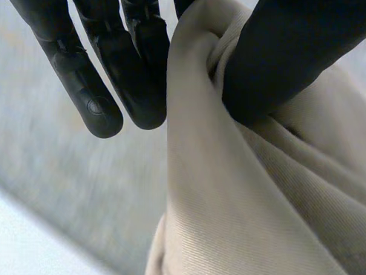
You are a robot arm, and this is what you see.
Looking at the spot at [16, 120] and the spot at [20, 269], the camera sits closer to the spot at [20, 269].
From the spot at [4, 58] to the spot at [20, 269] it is 0.342 m.
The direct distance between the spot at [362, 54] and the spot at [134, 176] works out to 0.466 m.
